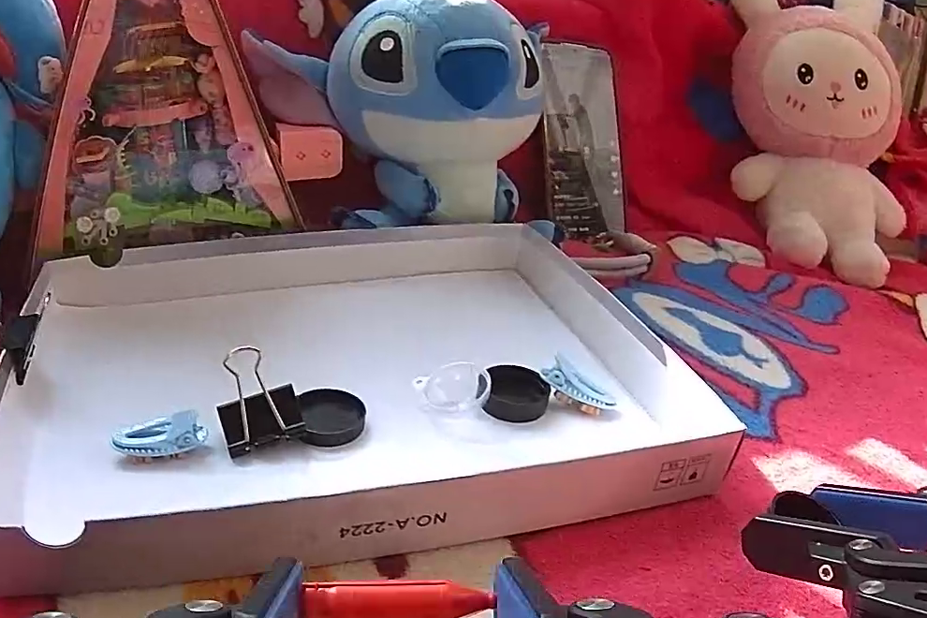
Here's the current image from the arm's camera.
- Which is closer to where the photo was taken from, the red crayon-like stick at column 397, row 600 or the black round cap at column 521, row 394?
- The red crayon-like stick
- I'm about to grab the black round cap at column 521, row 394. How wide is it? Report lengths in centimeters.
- Approximately 2.8 cm
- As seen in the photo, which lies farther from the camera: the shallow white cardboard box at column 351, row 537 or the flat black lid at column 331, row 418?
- The flat black lid
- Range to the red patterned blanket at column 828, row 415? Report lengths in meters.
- Approximately 0.345 m
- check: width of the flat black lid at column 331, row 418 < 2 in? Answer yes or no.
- Yes
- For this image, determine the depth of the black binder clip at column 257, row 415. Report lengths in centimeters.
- Approximately 28.3 cm
